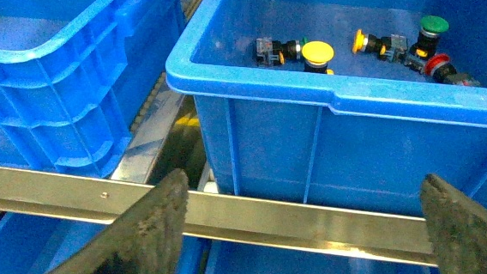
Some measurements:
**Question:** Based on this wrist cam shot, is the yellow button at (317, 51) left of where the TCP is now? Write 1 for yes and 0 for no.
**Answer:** 0

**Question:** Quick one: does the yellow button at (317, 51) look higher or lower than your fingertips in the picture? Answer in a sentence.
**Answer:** In the picture, the yellow button at (317, 51) appears higher than the fingertips.

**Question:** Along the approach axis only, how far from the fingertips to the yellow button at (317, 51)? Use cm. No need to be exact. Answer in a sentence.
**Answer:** The approach-axis offset between the TCP and the yellow button at (317, 51) is 33 cm.

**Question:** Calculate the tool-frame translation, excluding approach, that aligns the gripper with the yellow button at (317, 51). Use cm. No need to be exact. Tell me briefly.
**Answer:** Move the gripper 5 cm right and 9 cm down.

